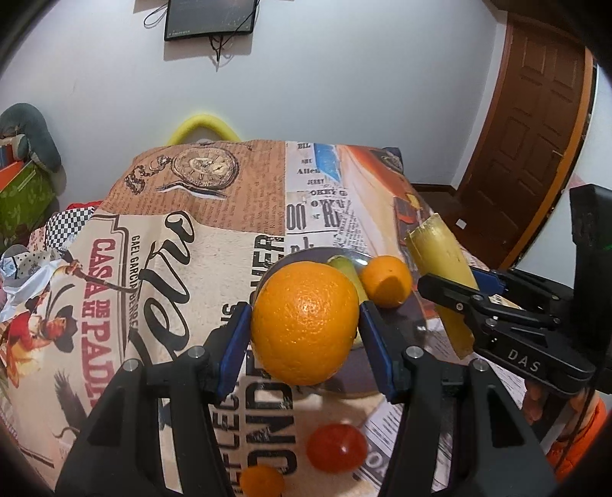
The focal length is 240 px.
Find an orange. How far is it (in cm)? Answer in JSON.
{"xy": [305, 318], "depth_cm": 9.6}
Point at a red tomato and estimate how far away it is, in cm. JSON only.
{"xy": [332, 440], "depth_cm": 12.6}
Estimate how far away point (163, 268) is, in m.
0.229
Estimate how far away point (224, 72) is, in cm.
82.2
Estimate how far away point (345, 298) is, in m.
0.107
